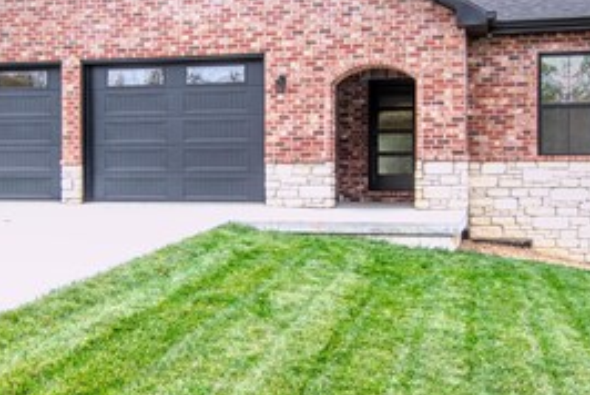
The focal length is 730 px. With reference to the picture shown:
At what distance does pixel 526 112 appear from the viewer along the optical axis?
12238 millimetres

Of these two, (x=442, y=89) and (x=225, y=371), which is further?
(x=442, y=89)

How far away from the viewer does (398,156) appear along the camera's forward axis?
14.6m

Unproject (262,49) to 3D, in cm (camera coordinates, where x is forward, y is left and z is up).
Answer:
(1192, 55, 243)

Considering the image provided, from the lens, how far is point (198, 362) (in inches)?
165

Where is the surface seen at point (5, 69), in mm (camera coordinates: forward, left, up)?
(12959, 5283, 2323)

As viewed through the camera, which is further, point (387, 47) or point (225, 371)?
point (387, 47)

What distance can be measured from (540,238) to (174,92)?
6.66 meters

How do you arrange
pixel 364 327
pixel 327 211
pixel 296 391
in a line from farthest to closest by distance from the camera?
pixel 327 211 > pixel 364 327 > pixel 296 391

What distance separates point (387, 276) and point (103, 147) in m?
7.30

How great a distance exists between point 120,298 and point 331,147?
7009 mm

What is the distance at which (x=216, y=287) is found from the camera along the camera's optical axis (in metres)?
5.96

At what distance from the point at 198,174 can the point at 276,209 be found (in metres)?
1.85

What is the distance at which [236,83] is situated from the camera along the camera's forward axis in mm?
12271

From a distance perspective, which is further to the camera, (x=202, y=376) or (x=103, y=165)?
(x=103, y=165)

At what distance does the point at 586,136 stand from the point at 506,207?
1728mm

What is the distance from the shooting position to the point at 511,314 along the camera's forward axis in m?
6.18

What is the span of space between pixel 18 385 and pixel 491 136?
401 inches

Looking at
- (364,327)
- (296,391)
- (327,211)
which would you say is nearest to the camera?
(296,391)

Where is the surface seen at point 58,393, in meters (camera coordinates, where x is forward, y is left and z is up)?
(3.51, 1.16, -0.96)

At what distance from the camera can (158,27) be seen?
12212 millimetres

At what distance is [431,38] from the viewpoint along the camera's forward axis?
37.5 ft

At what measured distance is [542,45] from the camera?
40.0ft
